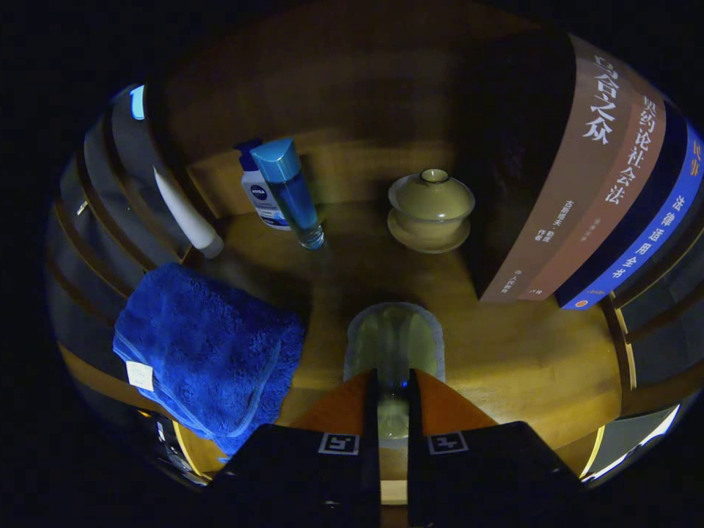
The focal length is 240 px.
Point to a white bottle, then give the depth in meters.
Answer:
(259, 193), 0.244 meters

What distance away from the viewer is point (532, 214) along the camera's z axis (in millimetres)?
102

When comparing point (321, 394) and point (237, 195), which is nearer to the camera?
point (321, 394)

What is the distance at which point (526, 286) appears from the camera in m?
0.16

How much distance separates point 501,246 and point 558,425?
0.20m

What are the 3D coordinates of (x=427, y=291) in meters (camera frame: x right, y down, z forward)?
(0.069, 0.029, 0.213)

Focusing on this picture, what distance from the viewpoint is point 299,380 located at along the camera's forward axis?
0.593ft

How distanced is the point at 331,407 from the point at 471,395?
129 mm

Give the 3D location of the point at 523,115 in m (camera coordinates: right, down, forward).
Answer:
(0.096, -0.107, 0.089)

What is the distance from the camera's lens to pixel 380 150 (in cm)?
22.9

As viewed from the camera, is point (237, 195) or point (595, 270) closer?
point (595, 270)

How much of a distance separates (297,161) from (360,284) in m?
0.14

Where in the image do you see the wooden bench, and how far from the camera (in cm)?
(529, 359), 15.0 cm

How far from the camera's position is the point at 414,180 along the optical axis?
0.22m

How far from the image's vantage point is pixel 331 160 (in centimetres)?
24.8

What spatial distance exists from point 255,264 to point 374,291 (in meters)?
0.15

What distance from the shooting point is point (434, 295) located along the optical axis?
209mm

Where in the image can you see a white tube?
(188,213)

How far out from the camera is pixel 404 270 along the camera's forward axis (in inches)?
9.13

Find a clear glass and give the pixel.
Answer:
(395, 345)

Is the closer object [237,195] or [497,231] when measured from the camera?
[497,231]
